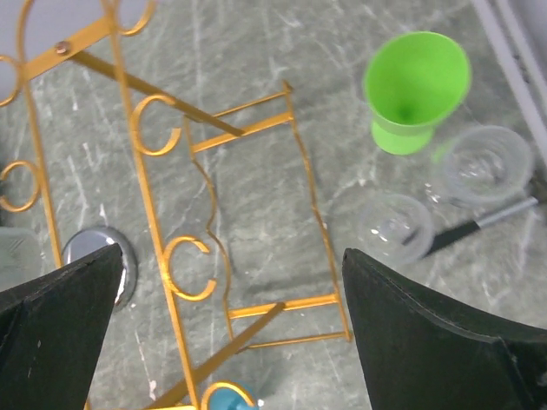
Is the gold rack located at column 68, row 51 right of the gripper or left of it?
left
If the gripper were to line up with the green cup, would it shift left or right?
right
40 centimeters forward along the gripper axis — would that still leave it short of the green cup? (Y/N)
N
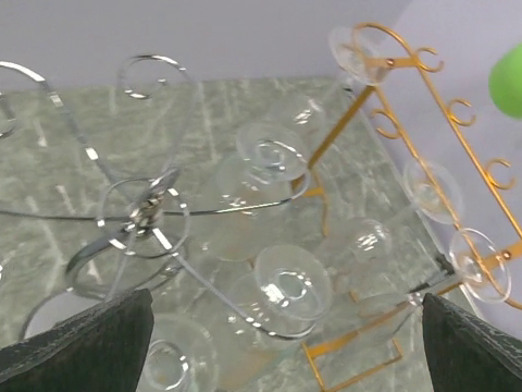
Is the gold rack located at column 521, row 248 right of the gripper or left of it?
right
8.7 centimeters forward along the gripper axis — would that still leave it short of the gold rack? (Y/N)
Y
